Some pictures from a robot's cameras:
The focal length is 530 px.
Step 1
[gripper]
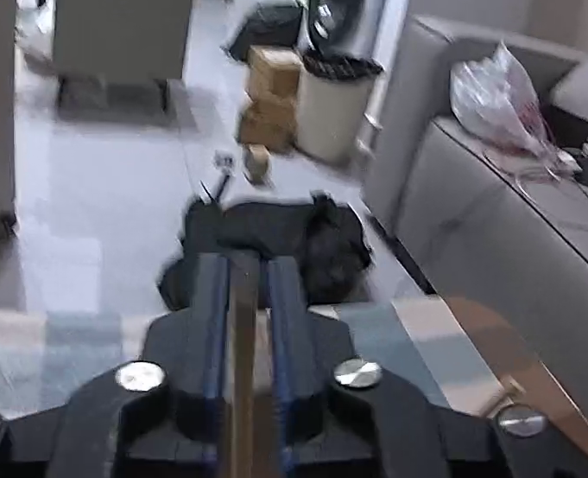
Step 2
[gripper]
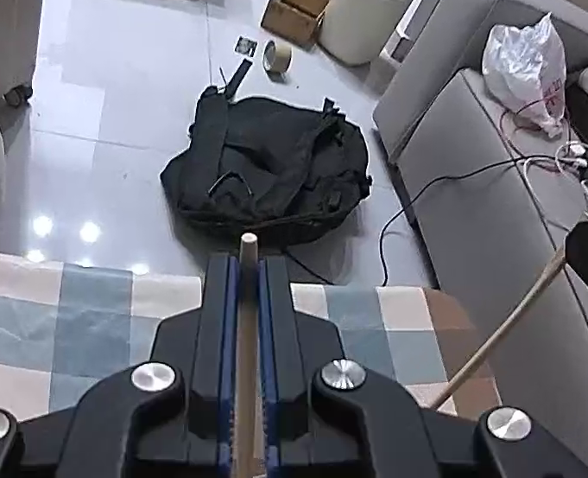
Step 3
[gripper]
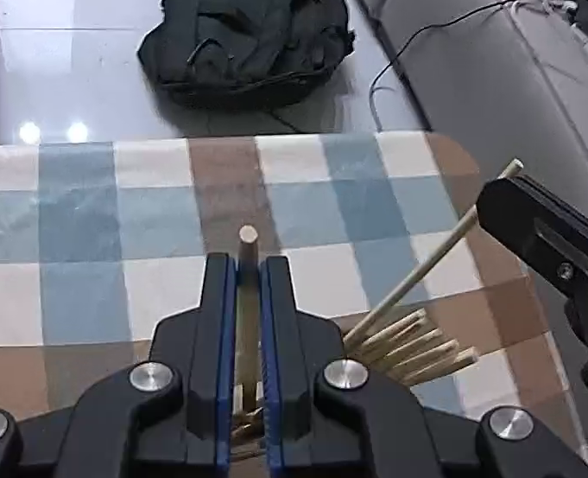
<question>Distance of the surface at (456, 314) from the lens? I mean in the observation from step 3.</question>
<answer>around 46.8 cm</answer>
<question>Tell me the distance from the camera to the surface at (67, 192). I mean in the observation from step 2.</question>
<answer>around 89.7 cm</answer>
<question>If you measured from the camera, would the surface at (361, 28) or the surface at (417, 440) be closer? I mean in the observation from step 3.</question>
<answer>the surface at (417, 440)</answer>
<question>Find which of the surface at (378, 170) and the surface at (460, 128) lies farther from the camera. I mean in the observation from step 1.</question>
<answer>the surface at (378, 170)</answer>
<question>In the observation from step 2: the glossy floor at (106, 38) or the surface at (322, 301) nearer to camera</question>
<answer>the surface at (322, 301)</answer>
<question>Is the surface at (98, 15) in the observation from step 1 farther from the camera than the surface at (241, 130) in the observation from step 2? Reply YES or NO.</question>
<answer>YES</answer>
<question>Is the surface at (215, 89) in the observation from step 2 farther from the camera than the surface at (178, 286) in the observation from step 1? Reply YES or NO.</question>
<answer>YES</answer>
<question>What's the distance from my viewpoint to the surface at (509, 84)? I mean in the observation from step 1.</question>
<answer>around 96.7 cm</answer>
